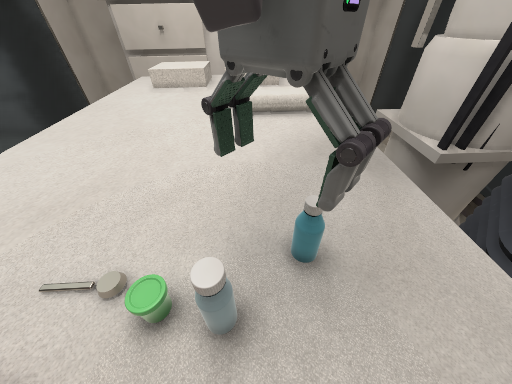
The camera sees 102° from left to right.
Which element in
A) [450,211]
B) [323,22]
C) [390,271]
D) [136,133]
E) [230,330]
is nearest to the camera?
[323,22]

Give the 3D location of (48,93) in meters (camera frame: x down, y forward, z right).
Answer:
(-0.919, 1.924, -1.936)

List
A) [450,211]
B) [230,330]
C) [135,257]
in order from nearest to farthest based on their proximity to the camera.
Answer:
1. [230,330]
2. [135,257]
3. [450,211]

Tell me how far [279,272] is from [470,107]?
3.203 ft

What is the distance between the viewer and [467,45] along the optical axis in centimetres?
77.2

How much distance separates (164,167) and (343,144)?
0.545m

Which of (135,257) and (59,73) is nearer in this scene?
(135,257)

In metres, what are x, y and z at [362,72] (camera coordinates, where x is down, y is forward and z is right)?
(-1.571, 2.711, 1.400)

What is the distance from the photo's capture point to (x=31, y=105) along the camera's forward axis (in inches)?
69.72

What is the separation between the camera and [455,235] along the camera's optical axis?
37.8 cm

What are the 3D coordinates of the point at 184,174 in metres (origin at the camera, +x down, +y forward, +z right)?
(-0.046, 0.542, -0.188)

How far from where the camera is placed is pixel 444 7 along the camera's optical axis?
1539 mm

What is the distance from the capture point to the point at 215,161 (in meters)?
0.590

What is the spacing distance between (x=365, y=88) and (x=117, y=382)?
3.285m

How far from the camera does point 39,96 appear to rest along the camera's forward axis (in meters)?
1.841

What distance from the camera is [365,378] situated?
0.231 metres

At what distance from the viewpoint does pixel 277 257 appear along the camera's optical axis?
349 mm

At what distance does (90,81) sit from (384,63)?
338.5 cm

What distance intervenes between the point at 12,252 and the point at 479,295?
0.757 meters

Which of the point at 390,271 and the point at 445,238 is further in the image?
the point at 445,238

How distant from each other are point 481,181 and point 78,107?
3.392 m

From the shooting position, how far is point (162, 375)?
0.772ft

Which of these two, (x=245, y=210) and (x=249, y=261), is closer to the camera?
(x=249, y=261)
